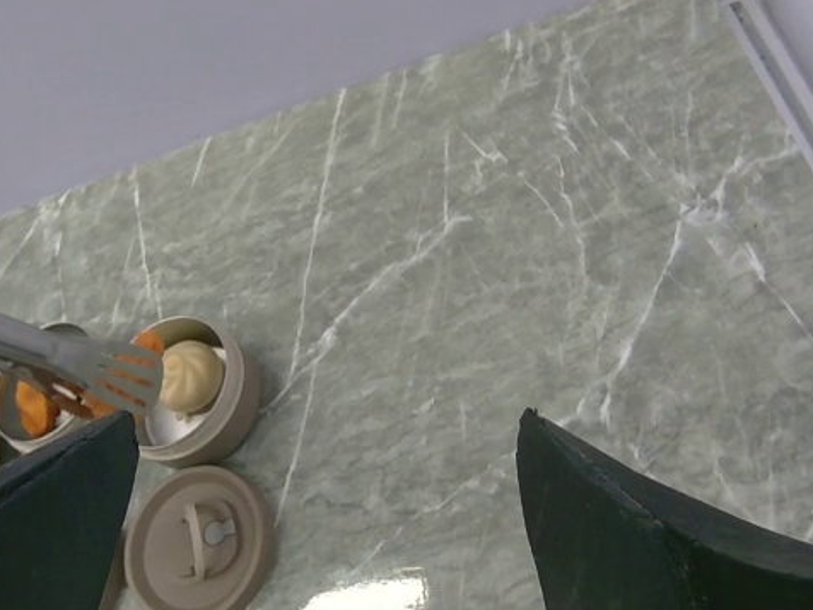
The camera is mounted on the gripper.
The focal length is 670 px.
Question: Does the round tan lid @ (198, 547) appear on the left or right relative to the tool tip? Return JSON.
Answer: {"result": "left"}

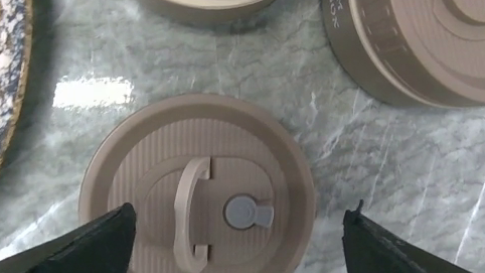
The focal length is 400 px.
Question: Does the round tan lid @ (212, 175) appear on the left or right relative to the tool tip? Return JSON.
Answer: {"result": "left"}

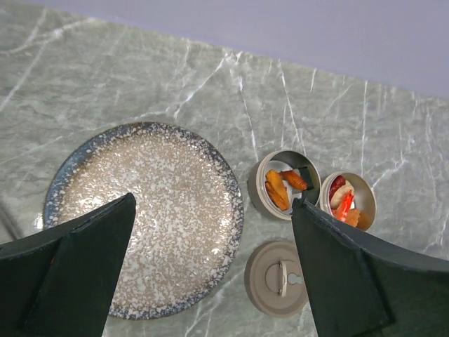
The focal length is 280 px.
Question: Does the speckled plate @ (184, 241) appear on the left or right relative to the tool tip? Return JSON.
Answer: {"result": "left"}

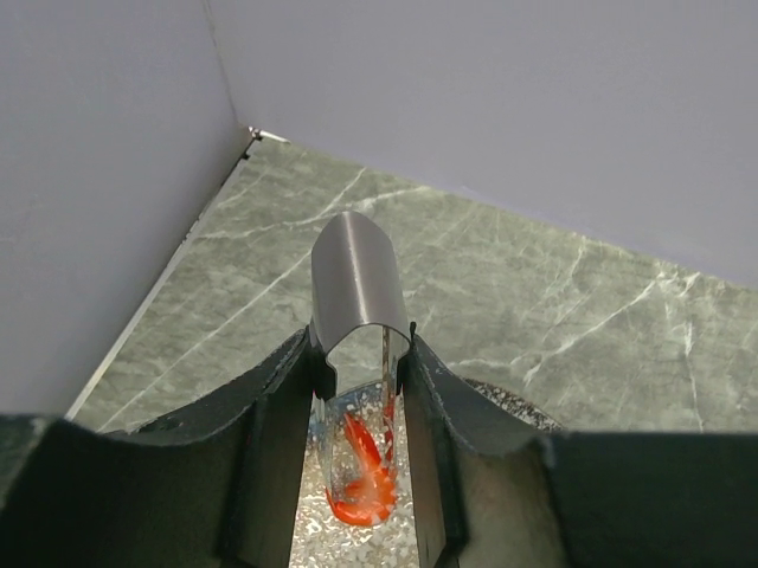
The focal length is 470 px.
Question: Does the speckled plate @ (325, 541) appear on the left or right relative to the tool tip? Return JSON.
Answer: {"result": "left"}

